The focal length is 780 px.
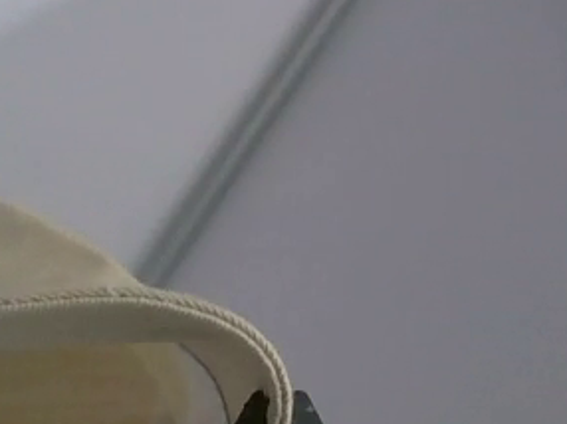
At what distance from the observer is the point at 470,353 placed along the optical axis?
0.764 meters

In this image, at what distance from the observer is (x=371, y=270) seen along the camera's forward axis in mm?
819

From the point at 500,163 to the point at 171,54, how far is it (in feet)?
1.102

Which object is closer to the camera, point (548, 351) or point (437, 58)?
point (548, 351)

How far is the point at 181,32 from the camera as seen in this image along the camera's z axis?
730 mm

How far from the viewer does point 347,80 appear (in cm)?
86.3

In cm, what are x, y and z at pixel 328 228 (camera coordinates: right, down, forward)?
(4.8, 2.0, 84.5)

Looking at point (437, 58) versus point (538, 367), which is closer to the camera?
point (538, 367)

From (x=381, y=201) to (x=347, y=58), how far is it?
163 millimetres

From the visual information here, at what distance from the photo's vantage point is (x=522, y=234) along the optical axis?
761 mm

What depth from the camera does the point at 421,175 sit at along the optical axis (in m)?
0.812

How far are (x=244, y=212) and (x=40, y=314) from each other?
29.02 inches

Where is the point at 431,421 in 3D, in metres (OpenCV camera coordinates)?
(0.151, 0.213, 0.769)

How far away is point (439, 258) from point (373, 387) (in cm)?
15.1

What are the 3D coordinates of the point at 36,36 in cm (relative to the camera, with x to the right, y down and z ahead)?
(-18.5, -12.9, 60.1)

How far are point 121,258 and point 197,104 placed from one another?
0.197 meters

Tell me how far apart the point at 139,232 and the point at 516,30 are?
449 mm

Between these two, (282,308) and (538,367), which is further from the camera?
(282,308)

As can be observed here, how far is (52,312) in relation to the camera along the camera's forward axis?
0.152m

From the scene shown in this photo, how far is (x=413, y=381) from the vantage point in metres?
0.783

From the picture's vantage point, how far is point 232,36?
2.611ft
